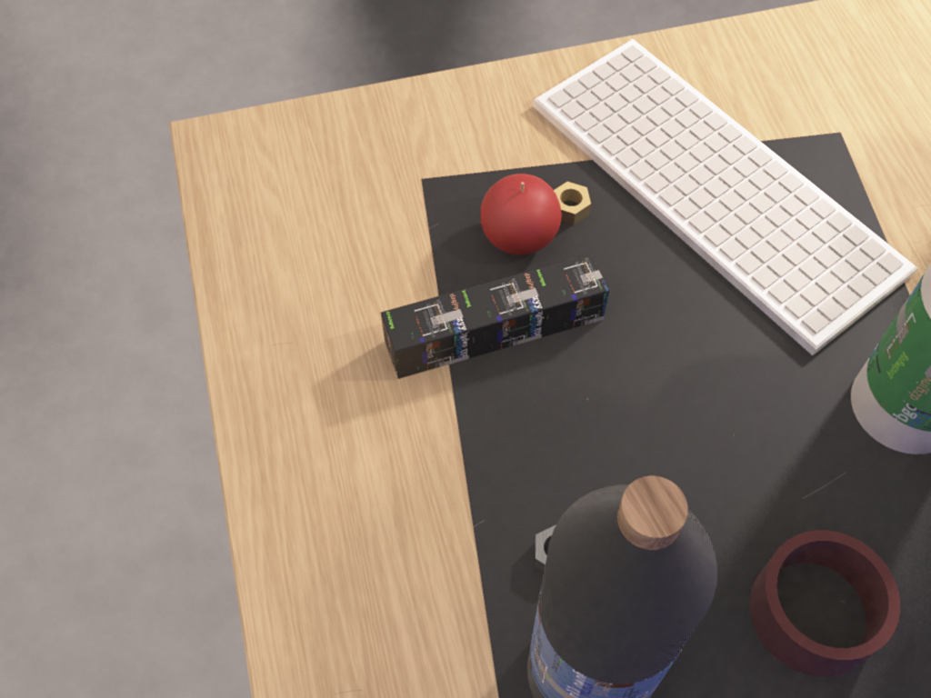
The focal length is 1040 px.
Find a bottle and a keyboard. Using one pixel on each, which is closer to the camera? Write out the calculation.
Bottle: pixel (620, 593), depth ~ 50.3 cm
Keyboard: pixel (726, 194), depth ~ 93.7 cm
Comparison: 50.3 < 93.7
Closer to the camera: bottle
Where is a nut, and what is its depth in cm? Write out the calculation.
Pixel: (575, 196)
Opposite edges: (568, 181), (578, 221)
Apparent size = sqrt((578 - 568)**2 + (221 - 181)**2) = 41 px
True size ~ 3.9 cm
Distance = focal length * true size / apparent size = 1040 * 3.9 / 41 = 98.9 cm
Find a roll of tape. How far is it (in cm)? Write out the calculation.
Pixel: (855, 573)
Opposite edges: (773, 654), (875, 553)
Apparent size = sqrt((875 - 773)**2 + (654 - 553)**2) = 144 px
True size ~ 10.1 cm
Distance = focal length * true size / apparent size = 1040 * 10.1 / 144 = 72.9 cm
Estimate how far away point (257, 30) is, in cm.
201.6
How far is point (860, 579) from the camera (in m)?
0.76
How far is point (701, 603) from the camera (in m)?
0.52
